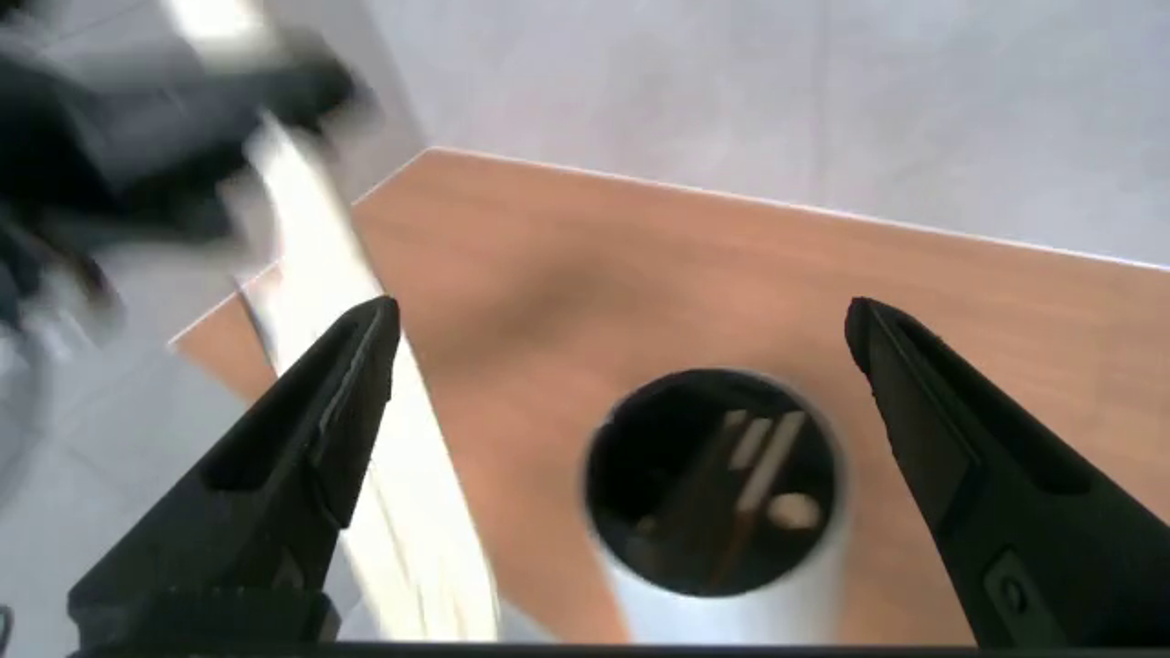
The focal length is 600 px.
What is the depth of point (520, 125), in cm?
101.3
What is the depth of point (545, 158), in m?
1.04
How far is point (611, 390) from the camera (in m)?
0.67
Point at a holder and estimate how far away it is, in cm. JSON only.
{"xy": [712, 485], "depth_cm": 33.8}
